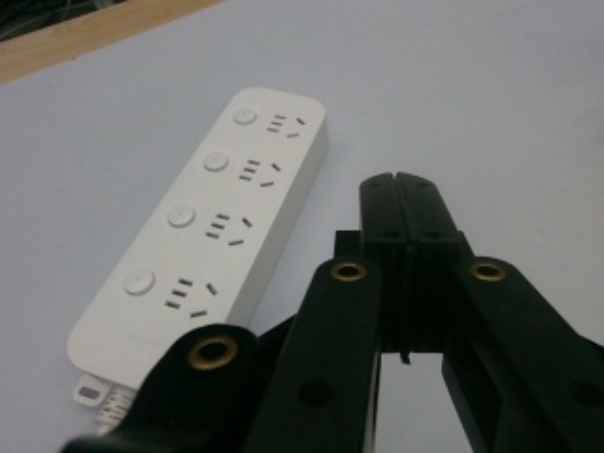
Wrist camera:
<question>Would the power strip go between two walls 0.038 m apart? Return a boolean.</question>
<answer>false</answer>
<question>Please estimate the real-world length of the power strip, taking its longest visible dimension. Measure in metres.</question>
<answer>I'd say 0.20 m.</answer>
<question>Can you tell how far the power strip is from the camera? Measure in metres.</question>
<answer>0.21 m or so.</answer>
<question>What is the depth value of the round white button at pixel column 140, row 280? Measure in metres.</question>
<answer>0.21 m or so.</answer>
